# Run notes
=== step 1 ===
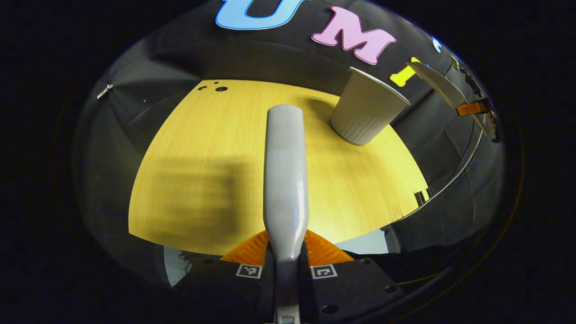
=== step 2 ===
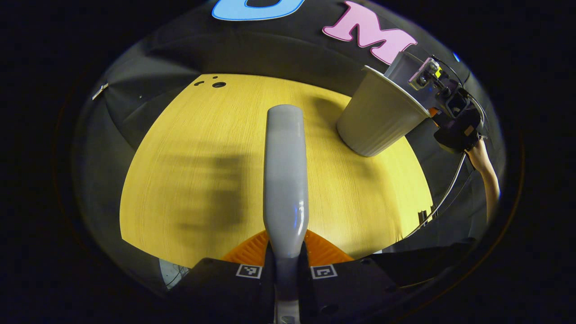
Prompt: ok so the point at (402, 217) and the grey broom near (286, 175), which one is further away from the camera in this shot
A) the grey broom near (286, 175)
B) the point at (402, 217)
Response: B

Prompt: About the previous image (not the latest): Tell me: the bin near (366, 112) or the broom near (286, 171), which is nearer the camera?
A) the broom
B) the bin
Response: A

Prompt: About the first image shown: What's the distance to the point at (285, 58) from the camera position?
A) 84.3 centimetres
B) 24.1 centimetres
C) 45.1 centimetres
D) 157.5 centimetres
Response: C

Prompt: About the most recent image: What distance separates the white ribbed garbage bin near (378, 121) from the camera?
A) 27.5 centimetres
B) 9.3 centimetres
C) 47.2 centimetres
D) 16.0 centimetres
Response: A

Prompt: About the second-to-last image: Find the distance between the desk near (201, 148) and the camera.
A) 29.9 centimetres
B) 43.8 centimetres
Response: A

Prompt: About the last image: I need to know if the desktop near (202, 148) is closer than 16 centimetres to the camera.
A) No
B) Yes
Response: A

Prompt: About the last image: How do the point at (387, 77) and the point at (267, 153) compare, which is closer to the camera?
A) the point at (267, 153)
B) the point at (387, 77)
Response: A

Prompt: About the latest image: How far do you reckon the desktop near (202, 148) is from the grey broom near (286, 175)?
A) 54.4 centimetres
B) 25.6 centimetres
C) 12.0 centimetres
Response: B

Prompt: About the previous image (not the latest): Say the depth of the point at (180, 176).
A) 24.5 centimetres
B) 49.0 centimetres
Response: A

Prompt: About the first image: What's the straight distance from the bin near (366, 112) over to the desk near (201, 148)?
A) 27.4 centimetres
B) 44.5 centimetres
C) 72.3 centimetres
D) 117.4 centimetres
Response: B

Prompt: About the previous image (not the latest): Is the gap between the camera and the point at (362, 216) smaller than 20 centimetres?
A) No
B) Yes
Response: A

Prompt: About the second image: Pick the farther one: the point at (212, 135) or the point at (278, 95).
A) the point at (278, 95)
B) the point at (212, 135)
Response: A

